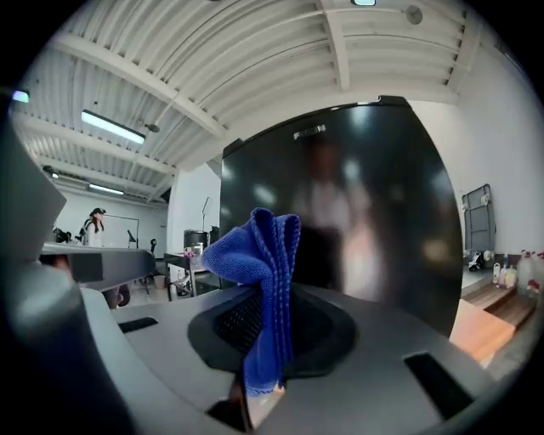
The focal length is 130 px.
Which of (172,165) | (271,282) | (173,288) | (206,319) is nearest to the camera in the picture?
(206,319)

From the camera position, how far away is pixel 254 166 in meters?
0.215

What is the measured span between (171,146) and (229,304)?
323.9 cm

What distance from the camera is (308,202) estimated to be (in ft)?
0.545

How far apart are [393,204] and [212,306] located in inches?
7.69

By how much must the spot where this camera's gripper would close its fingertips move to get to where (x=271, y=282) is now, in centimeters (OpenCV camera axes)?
(0.4, -1.0, -2.4)

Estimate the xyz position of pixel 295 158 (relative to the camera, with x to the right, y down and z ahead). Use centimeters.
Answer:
(2.9, -9.2, 18.0)

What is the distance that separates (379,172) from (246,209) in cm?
20.0

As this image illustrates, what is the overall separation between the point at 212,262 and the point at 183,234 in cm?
320.3

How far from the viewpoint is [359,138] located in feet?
0.459

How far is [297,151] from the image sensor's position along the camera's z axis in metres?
0.179

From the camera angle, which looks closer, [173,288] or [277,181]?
[277,181]

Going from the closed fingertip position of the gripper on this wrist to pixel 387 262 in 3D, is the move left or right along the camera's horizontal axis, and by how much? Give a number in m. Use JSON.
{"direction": "right", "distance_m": 0.135}

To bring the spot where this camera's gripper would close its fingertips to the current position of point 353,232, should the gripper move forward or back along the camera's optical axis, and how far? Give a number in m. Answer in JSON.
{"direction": "forward", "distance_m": 0.032}

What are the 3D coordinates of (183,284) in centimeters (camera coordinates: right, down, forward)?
(-150.6, 104.4, 168.7)

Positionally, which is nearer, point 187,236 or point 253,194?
point 253,194

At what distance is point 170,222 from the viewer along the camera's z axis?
96.67 inches

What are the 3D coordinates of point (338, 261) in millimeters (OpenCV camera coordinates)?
(75, 50, 142)

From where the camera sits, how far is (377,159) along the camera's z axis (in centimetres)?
12.9

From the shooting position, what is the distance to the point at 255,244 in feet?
0.321

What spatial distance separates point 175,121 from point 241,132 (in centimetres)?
115.8

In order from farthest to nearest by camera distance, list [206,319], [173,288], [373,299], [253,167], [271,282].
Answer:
[173,288], [253,167], [373,299], [271,282], [206,319]

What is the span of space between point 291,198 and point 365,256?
0.120 meters

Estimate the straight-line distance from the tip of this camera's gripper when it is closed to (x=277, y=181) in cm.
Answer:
14.0

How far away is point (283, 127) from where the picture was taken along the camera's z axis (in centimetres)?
19.5

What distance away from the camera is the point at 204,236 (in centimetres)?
308.2
